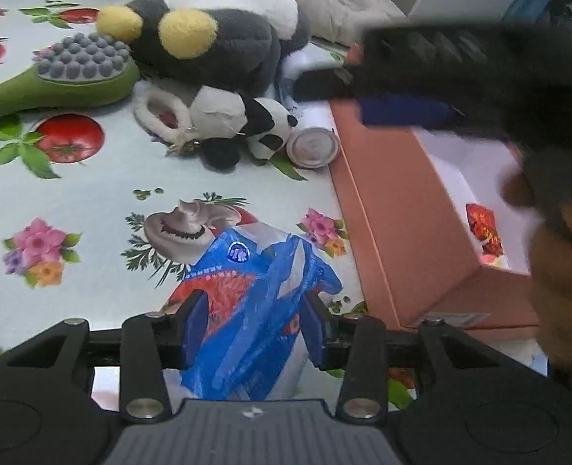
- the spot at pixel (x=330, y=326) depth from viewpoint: 10 centimetres.
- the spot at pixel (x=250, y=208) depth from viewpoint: 33 centimetres.
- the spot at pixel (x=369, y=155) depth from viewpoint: 36 centimetres.
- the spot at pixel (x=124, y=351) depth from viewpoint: 8 centimetres.
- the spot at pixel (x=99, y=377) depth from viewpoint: 19 centimetres.
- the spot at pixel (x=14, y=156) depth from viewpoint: 24 centimetres.
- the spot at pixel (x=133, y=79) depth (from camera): 33 centimetres.
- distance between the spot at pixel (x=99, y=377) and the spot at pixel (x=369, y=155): 31 centimetres.
